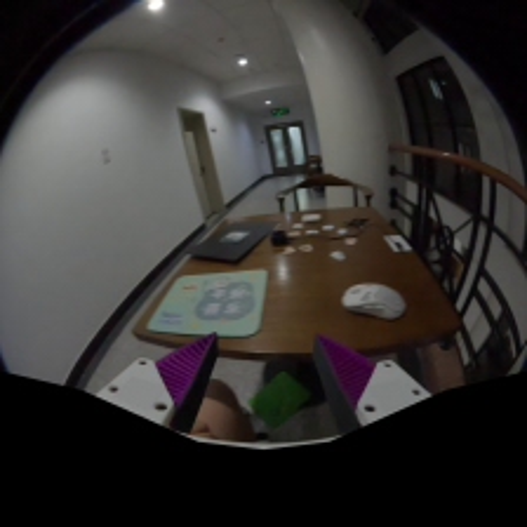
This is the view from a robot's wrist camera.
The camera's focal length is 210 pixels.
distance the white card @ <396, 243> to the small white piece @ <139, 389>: 25.7 inches
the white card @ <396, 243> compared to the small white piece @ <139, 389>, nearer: the small white piece
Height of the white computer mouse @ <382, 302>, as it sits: 1.5 inches
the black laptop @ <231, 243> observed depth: 27.4 inches
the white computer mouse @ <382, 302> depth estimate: 12.3 inches
